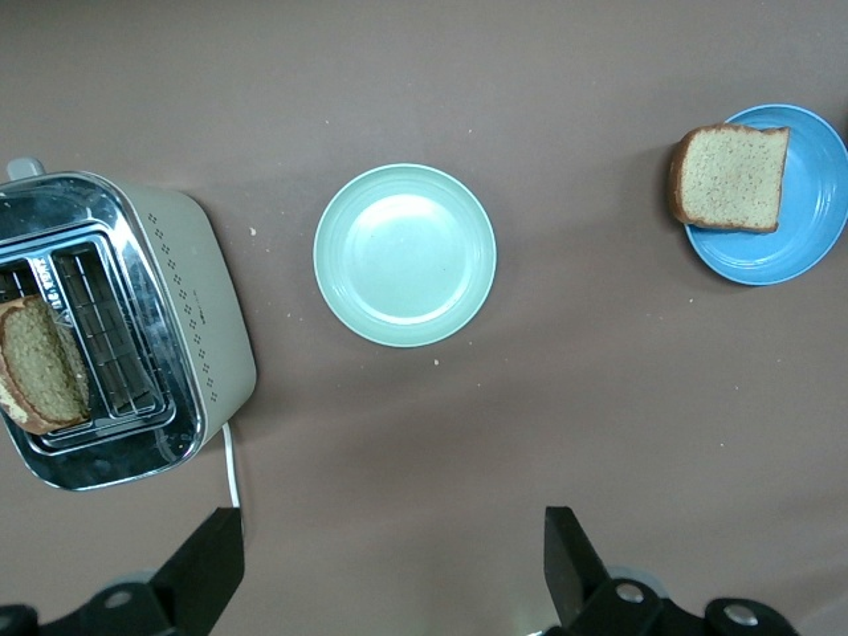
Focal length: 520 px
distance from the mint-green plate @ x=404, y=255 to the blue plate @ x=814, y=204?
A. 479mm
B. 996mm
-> A.
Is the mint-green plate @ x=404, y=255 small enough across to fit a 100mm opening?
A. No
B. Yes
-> A.
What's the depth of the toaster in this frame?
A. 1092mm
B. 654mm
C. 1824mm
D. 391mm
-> D.
